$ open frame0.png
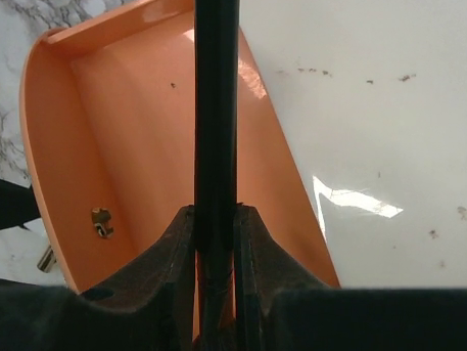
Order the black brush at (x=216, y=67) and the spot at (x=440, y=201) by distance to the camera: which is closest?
the black brush at (x=216, y=67)
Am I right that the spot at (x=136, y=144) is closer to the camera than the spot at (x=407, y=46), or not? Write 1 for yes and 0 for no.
0
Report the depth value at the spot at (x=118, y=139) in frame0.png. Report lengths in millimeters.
224 mm
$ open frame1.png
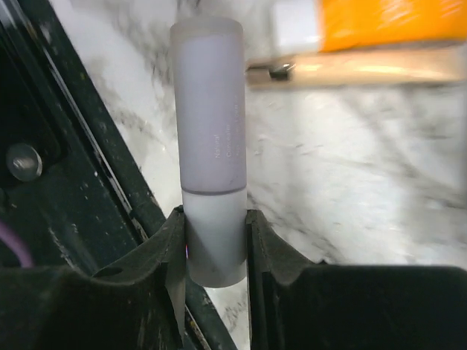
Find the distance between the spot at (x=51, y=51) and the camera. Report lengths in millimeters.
227 mm
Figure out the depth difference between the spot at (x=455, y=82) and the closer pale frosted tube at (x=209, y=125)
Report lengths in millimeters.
64 mm
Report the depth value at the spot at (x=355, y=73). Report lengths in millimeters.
175 mm
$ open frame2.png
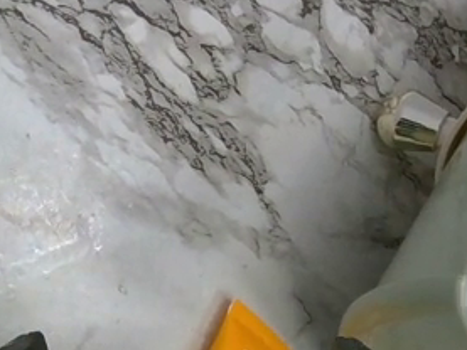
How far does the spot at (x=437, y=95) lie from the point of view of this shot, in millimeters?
330 mm
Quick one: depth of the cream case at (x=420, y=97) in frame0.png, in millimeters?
135 mm
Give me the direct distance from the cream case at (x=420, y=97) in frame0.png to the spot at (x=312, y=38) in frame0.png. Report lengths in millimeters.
42 mm
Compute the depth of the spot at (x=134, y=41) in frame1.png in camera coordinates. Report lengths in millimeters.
212 mm
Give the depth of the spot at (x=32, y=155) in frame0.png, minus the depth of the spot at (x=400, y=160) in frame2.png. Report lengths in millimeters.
-156 mm
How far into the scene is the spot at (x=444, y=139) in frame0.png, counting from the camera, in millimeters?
135 mm
